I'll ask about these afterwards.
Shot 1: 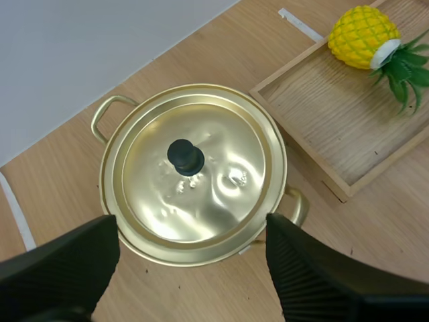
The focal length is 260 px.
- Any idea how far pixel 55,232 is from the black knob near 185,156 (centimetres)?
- Best guess: 22.0 centimetres.
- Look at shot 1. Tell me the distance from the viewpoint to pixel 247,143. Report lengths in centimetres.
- Depth: 23.4 centimetres.
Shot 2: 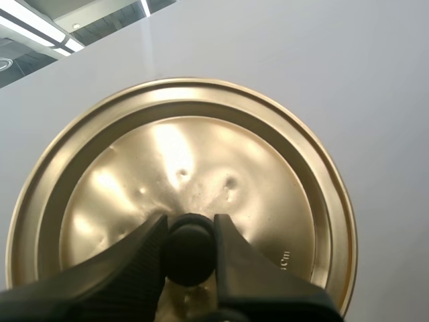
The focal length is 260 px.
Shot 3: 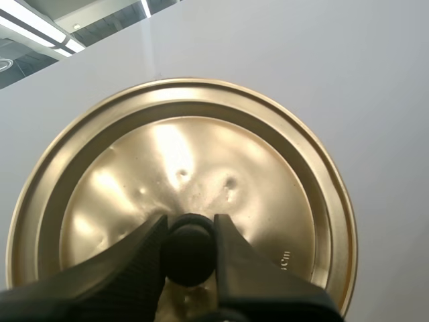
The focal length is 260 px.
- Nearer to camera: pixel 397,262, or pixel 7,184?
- That's pixel 7,184.
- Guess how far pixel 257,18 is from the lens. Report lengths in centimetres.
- Somewhere near 42.1 centimetres.
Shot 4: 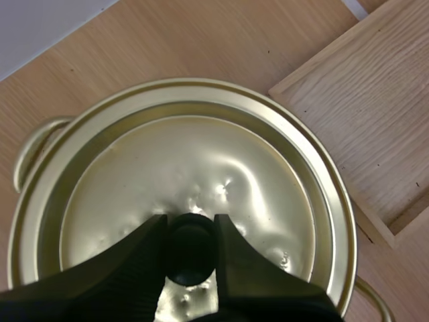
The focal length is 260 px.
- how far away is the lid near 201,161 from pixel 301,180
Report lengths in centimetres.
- About 5.9 centimetres.
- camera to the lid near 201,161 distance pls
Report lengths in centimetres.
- The depth is 14.6 centimetres.
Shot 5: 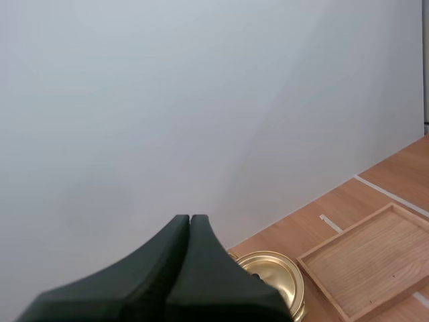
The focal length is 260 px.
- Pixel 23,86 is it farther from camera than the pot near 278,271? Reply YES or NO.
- NO
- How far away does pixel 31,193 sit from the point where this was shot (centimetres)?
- Maybe 48.7 centimetres.
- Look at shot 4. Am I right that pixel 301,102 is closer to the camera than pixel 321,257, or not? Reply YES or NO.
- NO
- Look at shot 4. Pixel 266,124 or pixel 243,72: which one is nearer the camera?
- Pixel 266,124 is closer.
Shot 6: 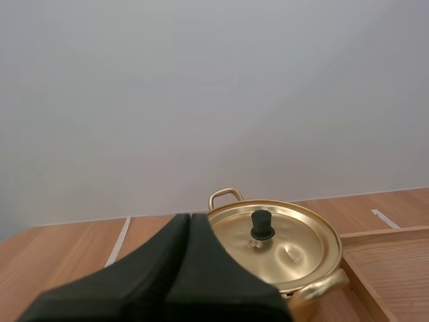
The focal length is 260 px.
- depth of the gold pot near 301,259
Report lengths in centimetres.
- Close to 26.2 centimetres.
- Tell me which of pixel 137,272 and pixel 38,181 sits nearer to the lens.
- Pixel 137,272 is closest.
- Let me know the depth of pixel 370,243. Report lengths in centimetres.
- 36.7 centimetres, roughly.
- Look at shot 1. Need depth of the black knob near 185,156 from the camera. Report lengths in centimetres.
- Close to 20.7 centimetres.
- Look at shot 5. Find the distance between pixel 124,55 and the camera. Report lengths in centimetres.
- 45.1 centimetres from the camera.
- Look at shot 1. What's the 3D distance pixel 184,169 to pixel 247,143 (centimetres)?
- About 6.1 centimetres, straight-line.
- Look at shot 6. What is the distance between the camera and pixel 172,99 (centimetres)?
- It's roughly 43.7 centimetres from the lens.
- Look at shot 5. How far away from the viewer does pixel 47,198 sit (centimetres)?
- About 50.0 centimetres from the camera.
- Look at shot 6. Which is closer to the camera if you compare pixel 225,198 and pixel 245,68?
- That's pixel 245,68.
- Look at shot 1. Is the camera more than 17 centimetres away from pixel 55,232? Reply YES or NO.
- YES
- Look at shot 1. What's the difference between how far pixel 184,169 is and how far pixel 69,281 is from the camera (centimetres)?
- Estimated 13.4 centimetres.
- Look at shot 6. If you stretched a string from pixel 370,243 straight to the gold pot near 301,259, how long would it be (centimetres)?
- Estimated: 17.0 centimetres.
